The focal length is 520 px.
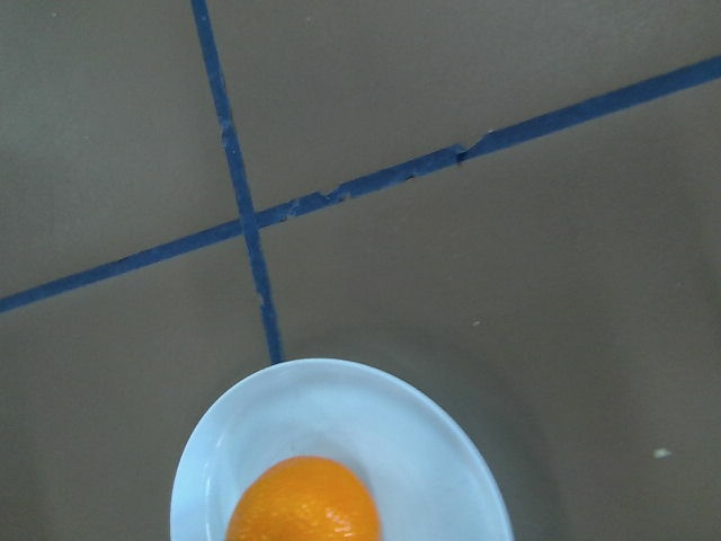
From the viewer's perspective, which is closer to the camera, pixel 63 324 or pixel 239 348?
pixel 239 348

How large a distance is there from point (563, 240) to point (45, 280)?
0.332m

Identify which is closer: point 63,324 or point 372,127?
point 372,127

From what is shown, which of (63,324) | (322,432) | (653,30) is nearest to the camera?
(653,30)

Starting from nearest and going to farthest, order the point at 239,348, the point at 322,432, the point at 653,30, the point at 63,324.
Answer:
the point at 653,30 → the point at 322,432 → the point at 239,348 → the point at 63,324

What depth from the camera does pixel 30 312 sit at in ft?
1.183

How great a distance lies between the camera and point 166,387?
1.061 ft

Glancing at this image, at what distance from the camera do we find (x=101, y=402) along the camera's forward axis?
33.9 cm

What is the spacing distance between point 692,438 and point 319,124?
24.2cm

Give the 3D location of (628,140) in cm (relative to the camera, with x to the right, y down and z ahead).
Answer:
(12.5, -6.0, 24.5)

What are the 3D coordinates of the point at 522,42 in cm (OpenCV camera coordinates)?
(8.0, -11.4, 26.1)

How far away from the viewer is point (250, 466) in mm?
297

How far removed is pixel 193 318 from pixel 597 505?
0.789 feet

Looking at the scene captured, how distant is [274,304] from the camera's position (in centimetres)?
30.1

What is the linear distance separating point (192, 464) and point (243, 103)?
21.2 cm

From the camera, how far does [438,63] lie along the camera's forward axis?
0.899 feet

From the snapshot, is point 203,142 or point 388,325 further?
point 203,142

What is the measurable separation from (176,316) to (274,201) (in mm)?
96

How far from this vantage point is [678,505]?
234mm

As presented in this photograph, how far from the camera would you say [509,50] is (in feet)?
0.862

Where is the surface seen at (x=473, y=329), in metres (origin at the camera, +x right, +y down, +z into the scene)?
(0.057, 0.031, 0.266)

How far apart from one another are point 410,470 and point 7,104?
0.373 metres

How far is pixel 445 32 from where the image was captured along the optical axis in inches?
10.76
